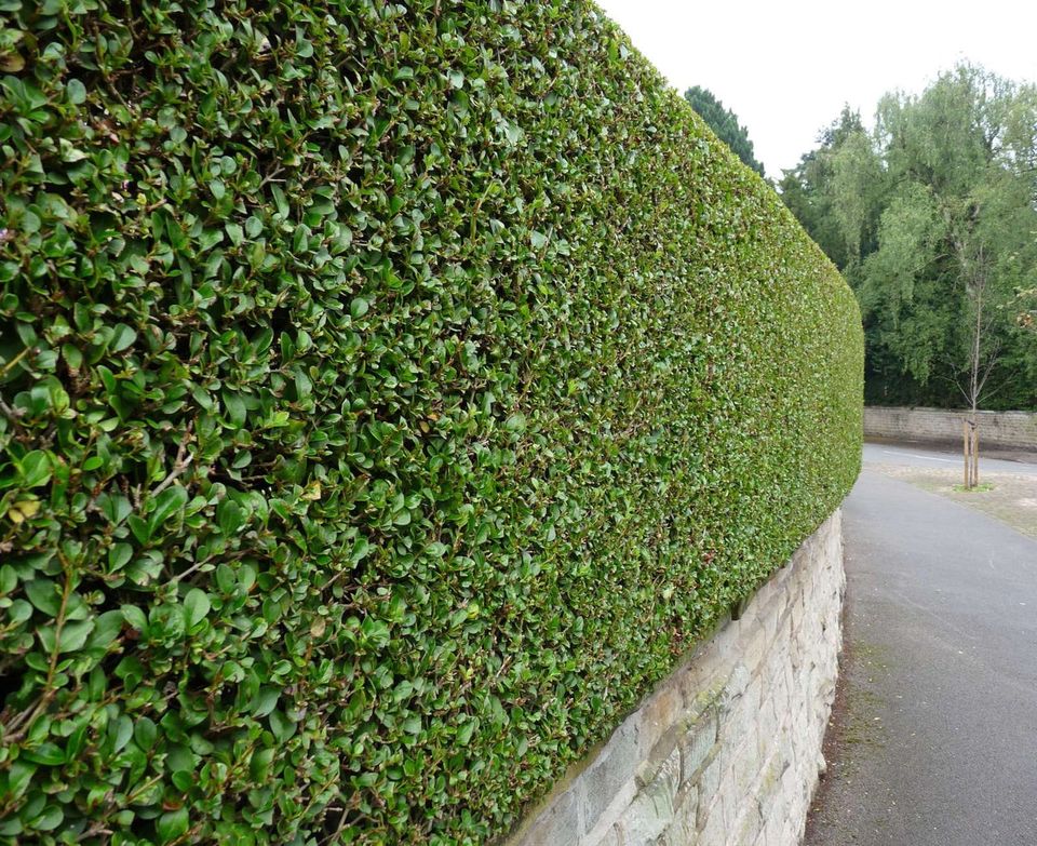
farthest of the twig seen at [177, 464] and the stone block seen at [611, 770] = the stone block
